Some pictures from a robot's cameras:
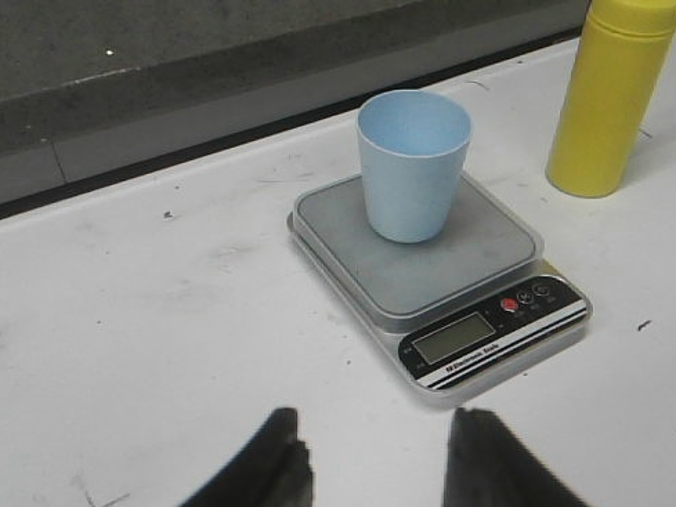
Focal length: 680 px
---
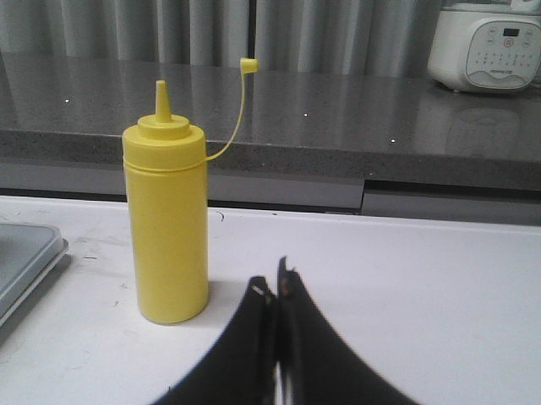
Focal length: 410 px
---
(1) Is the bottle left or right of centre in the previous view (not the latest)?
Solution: Right
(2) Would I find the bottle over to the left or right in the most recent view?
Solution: Left
